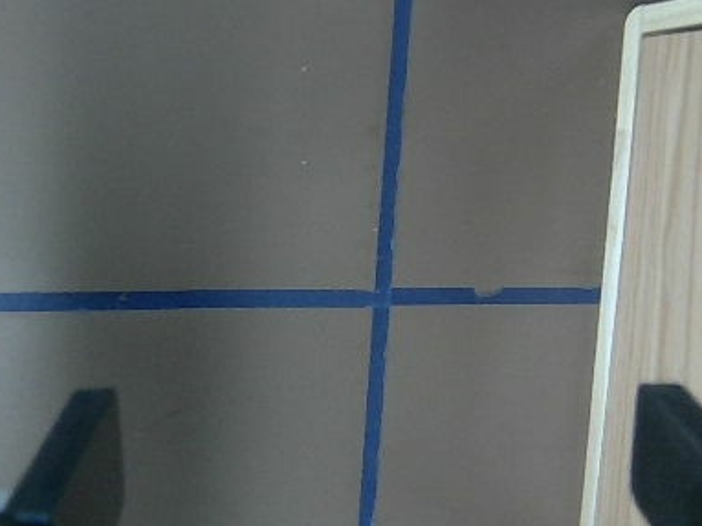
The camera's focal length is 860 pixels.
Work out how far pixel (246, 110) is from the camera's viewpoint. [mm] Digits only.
435
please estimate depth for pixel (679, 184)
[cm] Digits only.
43.7
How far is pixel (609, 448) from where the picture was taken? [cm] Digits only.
50.1
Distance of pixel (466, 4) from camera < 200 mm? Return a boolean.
false
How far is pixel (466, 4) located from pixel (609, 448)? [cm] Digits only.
26.1
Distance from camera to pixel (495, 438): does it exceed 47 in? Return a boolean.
false
